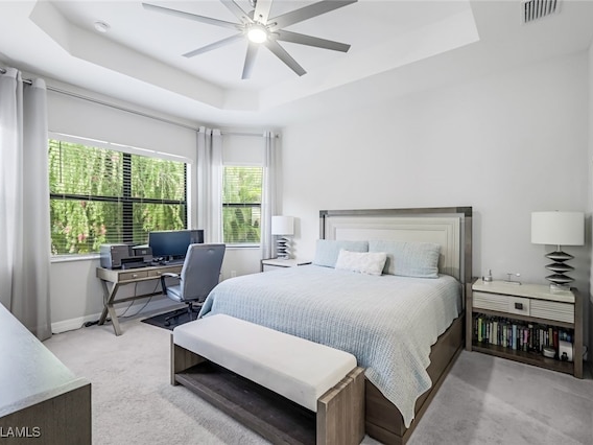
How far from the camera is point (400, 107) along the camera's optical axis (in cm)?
389

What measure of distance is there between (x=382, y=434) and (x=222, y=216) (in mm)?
4054

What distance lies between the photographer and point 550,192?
116 inches

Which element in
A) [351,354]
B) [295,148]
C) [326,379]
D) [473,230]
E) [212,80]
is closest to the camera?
[326,379]

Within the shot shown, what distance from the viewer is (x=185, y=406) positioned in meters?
2.11

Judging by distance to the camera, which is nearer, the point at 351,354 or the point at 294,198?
the point at 351,354

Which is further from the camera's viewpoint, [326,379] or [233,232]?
[233,232]

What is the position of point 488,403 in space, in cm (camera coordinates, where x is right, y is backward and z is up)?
(130, -210, -122)

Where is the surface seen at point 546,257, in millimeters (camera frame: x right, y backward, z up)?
(2351, -2913, -328)

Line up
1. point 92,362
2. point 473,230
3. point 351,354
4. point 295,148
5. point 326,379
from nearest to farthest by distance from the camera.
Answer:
point 326,379 < point 351,354 < point 92,362 < point 473,230 < point 295,148

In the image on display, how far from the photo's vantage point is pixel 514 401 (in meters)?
2.12

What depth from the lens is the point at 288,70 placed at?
3.78m

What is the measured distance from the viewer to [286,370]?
1683 millimetres

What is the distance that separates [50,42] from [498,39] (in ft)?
12.5

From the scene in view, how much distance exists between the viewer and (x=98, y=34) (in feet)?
10.1

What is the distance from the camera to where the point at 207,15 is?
2.79 metres

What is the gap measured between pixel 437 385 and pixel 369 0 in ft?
10.00

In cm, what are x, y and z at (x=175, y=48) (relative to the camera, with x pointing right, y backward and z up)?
(-125, -330, 180)

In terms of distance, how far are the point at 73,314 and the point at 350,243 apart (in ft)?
10.9

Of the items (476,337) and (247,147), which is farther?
(247,147)

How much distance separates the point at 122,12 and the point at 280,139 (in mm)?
2813

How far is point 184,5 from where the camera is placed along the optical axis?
2.67m

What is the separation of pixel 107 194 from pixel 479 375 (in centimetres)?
449
